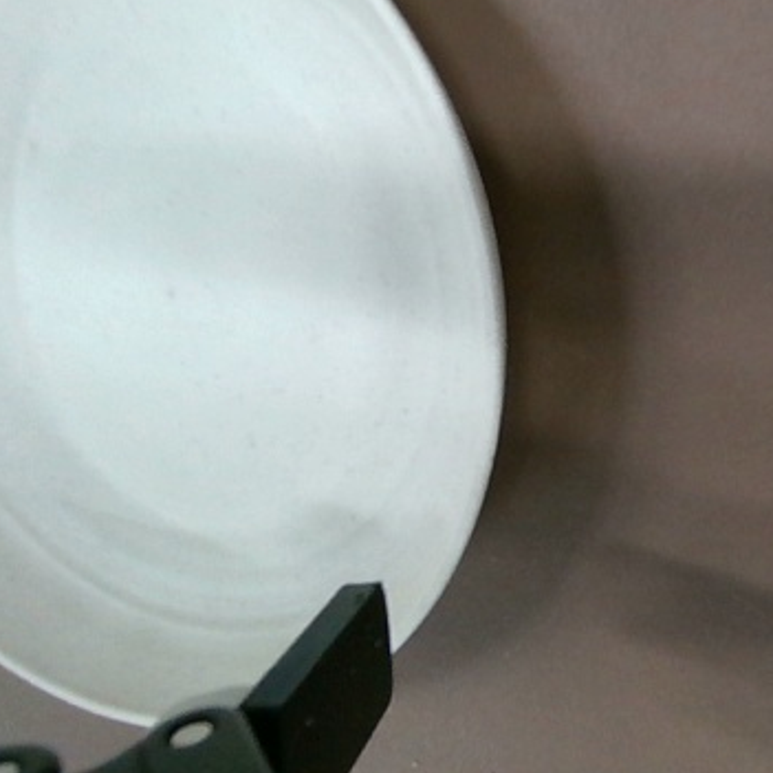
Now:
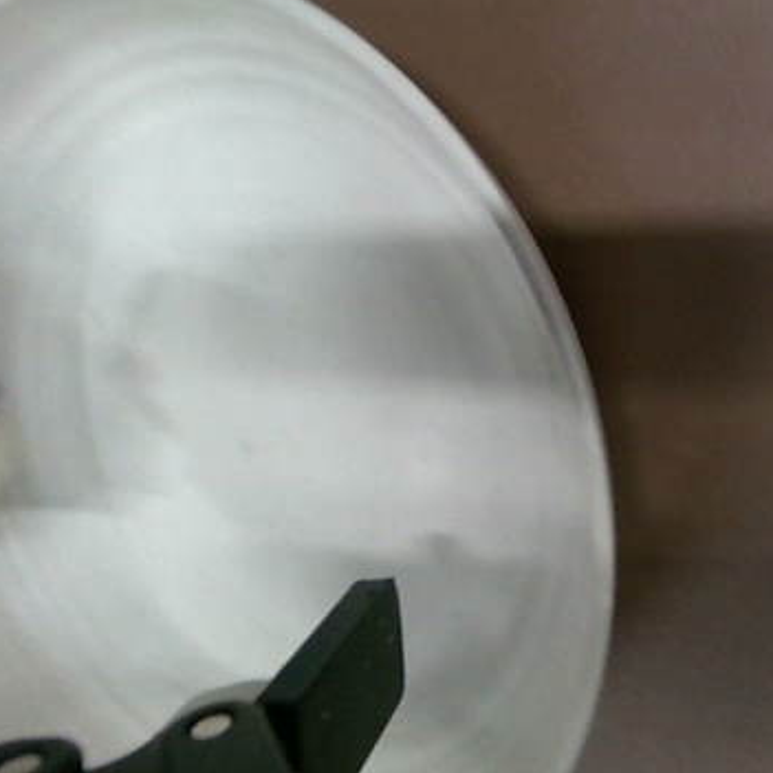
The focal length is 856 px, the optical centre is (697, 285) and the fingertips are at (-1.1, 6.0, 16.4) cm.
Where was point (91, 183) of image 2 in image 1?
[45, 18]
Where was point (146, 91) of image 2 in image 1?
out of view
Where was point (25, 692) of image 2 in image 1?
out of view
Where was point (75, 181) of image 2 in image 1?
[29, 13]
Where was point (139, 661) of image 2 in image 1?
[35, 477]
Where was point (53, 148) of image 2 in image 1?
out of view
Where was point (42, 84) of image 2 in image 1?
out of view
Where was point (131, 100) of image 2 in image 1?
out of view
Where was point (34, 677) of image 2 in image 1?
out of view
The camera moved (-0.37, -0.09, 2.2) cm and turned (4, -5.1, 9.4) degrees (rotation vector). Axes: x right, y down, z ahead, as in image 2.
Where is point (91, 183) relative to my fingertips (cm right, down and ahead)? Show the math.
Same point in image 1: (45, 18)
Lens distortion: small
Without the rotation = (45, 18) rotated by (-4, 5.1, -9.4) degrees = (139, 191)
Shift in x = 139 − 91 = 48 px
Pixels from centre = 139 − 697 = -558 px
Depth = (focal length × move right − pixels from centre × move ahead) / shift = (856 × (-0.37) − (-558) × 2.2) / 48 = (-316.72 − (-1227.6)) / 48 = 910.88 / 48 = 19.0 cm
Right of the camera ≈ -13.6 cm
Down from the camera ≈ -2.3 cm
Offset = (right, down, depth) − fingertips = (-13.6, -2.3, 19.0) − (-1.1, 6.0, 16.4) = (-12.5, -8.3, 2.6) cm
Between the fingers? no
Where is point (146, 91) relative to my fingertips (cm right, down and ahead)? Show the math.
Same point in image 1: out of view, so can't triangulate
Depth ≈ 17.3 cm
Right of the camera ≈ -11.3 cm
Down from the camera ≈ -4.0 cm
Offset = (right, down, depth) − fingertips = (-11.3, -4.0, 17.3) − (-1.1, 6.0, 16.4) = (-10.2, -10.0, 0.9) cm
Between the fingers? no
